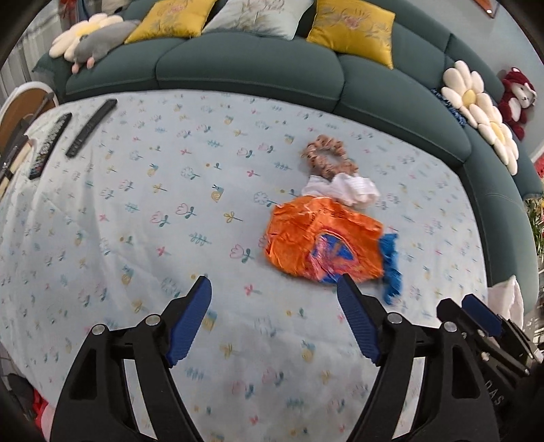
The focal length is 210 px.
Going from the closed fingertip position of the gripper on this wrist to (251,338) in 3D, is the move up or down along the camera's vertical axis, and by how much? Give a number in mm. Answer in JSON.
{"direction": "down", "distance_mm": 72}

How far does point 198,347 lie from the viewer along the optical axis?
15.7 cm

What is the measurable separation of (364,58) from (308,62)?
0.37m

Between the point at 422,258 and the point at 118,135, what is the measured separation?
494 millimetres

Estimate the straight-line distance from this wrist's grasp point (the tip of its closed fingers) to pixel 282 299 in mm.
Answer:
72

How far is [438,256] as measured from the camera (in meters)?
0.24

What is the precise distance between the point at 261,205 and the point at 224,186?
4.9cm

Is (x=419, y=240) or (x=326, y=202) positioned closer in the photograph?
(x=326, y=202)

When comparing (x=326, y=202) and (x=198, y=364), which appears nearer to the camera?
(x=198, y=364)

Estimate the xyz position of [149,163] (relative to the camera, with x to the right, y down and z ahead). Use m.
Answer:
(-0.163, -0.077, 0.236)

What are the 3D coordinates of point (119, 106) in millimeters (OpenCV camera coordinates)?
(-302, -226, 285)

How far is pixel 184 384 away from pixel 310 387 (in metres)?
0.12

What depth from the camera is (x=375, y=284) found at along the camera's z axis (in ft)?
0.68

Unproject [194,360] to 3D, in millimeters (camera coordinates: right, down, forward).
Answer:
(-71, 127, 150)

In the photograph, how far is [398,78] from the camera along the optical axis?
2.096 feet

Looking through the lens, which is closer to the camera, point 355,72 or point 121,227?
point 121,227

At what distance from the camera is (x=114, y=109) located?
0.28m

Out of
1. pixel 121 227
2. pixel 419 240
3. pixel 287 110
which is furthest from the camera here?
pixel 287 110

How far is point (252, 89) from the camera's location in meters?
0.61

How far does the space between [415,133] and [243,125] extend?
2.330ft

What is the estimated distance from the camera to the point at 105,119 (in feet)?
0.88

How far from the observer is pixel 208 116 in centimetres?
28.7

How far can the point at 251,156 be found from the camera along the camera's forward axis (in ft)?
0.86

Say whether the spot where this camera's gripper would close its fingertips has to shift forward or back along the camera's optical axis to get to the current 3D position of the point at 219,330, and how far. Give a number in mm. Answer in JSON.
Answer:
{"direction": "forward", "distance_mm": 37}

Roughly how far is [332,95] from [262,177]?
558 mm

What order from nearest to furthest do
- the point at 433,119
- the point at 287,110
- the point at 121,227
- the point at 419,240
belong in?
the point at 121,227
the point at 419,240
the point at 287,110
the point at 433,119

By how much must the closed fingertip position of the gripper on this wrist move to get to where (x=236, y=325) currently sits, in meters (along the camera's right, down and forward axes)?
(-0.033, 0.060, 0.042)
